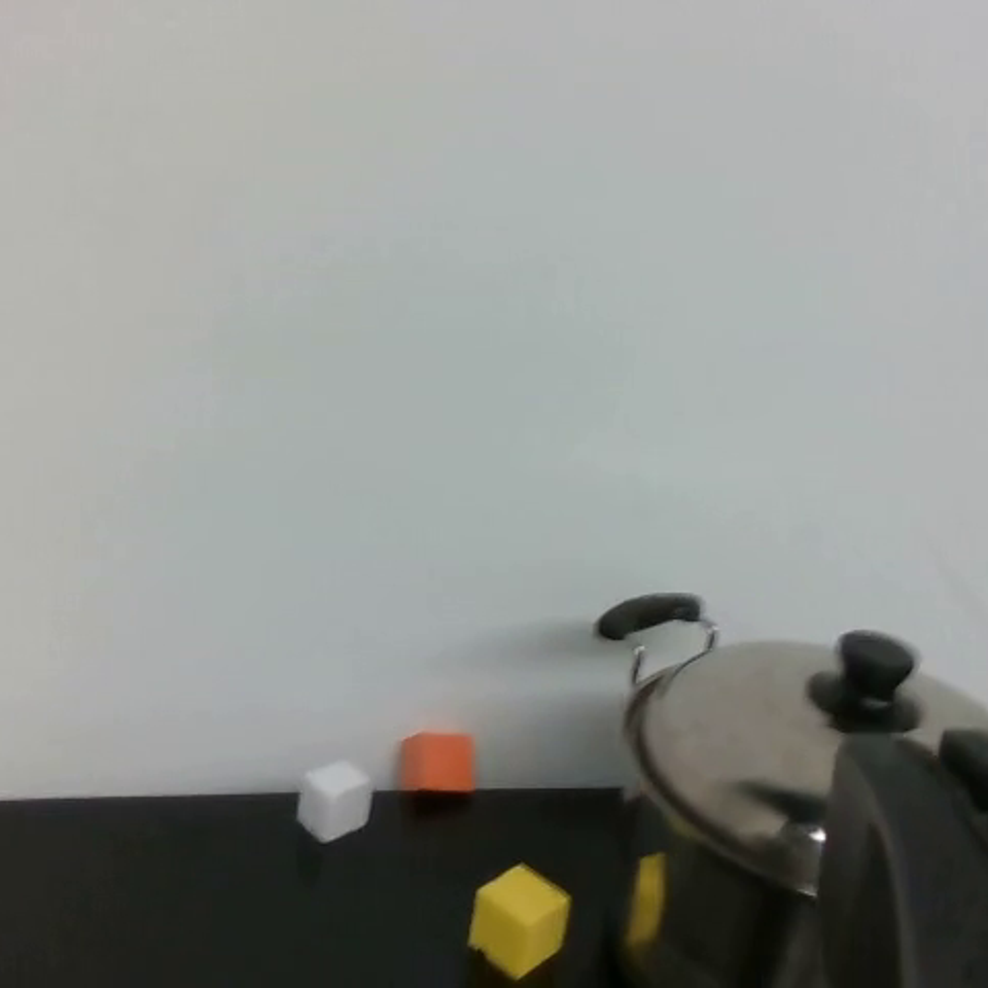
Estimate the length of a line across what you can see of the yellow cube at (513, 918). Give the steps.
Physical span: about 5.3 cm
Edge pixels: (477, 894), (558, 948)
Apparent span = sqrt((558 - 477)^2 + (948 - 894)^2) = 97 px
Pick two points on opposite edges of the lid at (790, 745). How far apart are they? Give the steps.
Physical span: about 14.1 cm
Edge pixels: (679, 823), (913, 659)
Apparent span = sqrt((913 - 679)^2 + (823 - 659)^2) = 286 px
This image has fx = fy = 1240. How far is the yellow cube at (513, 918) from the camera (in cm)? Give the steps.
Depth = focal length * physical span / apparent span = 1240 * 5.3 / 97 = 67.8 cm
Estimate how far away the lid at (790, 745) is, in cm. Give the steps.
Depth = focal length * physical span / apparent span = 1240 * 14.1 / 286 = 61.1 cm
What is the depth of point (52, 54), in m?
0.608
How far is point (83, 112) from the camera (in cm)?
62.0
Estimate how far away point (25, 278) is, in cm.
64.5
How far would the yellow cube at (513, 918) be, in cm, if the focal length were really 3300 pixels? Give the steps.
Depth = focal length * physical span / apparent span = 3300 * 5.3 / 97 = 180.3 cm
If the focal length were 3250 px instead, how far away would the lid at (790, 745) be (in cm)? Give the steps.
Depth = focal length * physical span / apparent span = 3250 * 14.1 / 286 = 160.2 cm
